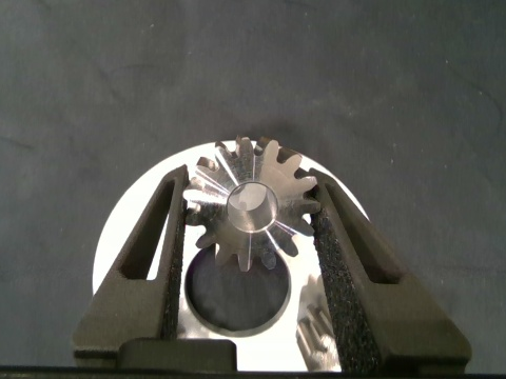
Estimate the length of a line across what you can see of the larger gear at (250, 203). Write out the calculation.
Actual size ~ 3.9 cm
Edges: (190, 206), (315, 201)
Size in the image = sqrt((315 - 190)**2 + (206 - 201)**2) = 125 px
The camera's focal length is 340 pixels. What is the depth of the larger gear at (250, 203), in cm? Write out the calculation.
Distance = focal length * actual size / size in the image = 340 * 3.9 / 125 = 10.6 cm
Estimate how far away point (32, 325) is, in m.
0.173
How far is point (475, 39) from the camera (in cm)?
15.9
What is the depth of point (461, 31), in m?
0.159
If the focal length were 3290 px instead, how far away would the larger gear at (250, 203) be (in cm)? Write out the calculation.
Distance = focal length * actual size / size in the image = 3290 * 3.9 / 125 = 102.6 cm
